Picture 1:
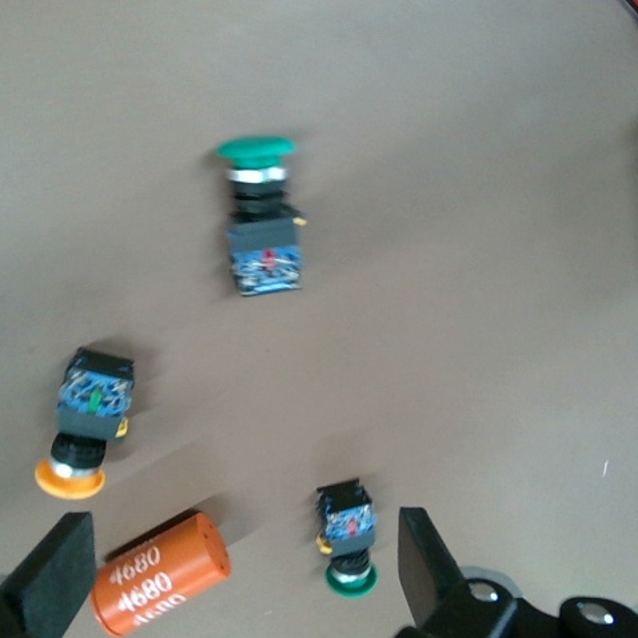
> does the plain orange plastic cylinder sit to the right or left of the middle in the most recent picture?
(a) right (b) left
b
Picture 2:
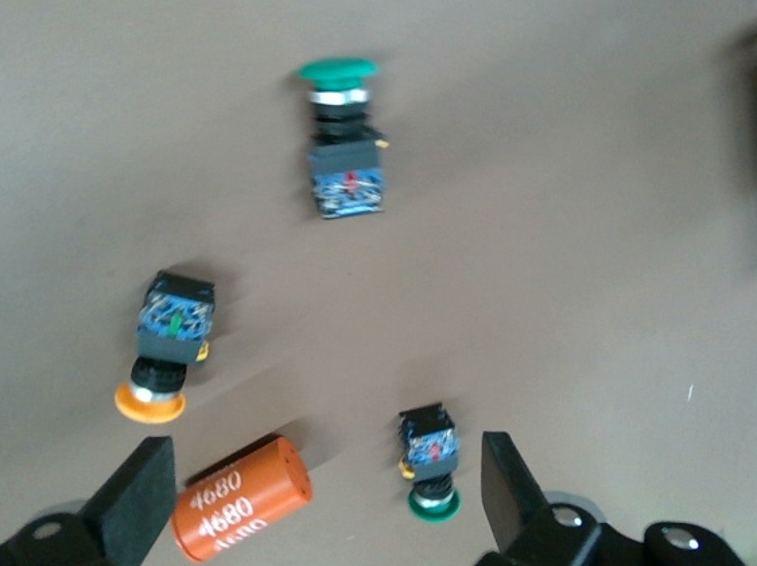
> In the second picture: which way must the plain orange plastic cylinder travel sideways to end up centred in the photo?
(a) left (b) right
b
